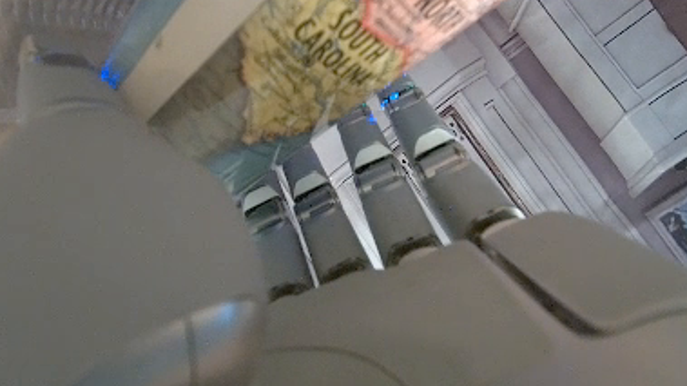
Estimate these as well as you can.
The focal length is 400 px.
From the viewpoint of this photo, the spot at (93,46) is 177 mm away.
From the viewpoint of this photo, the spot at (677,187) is 457 mm away.
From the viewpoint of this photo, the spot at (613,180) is 465 mm away.
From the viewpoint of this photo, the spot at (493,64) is 466 mm away.
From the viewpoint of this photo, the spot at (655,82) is 448 mm away.
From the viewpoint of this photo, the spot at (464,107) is 473 mm away.
